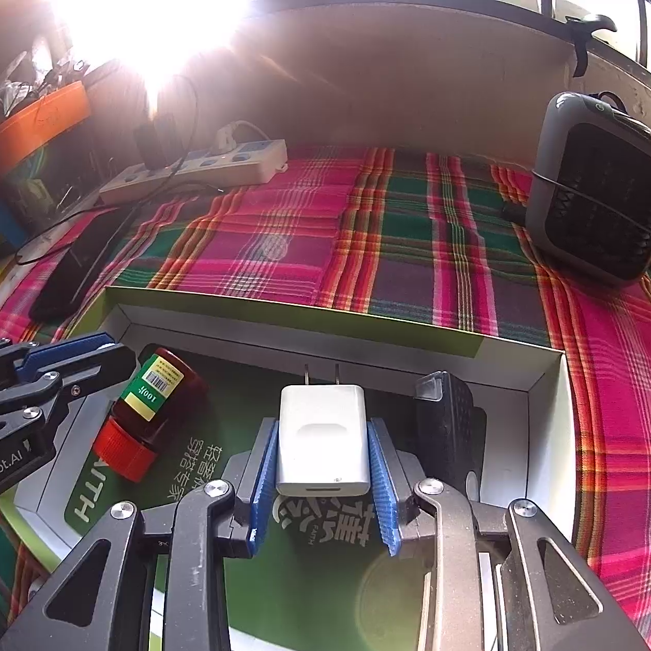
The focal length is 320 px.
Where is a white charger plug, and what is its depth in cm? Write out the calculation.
Location: (322, 430)
Endpoints: (278, 440), (366, 440)
Apparent size = 366 − 278 = 88 px
Physical size ≈ 3.1 cm
Depth = focal length × physical size ÷ apparent size = 320 × 3.1 ÷ 88 = 11.3 cm
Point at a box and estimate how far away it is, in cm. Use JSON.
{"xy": [311, 603], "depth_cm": 9.1}
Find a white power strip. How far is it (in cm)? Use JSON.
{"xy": [254, 162], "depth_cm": 26.9}
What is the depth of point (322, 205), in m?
0.245
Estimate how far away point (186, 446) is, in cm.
13.2
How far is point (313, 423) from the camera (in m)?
0.112
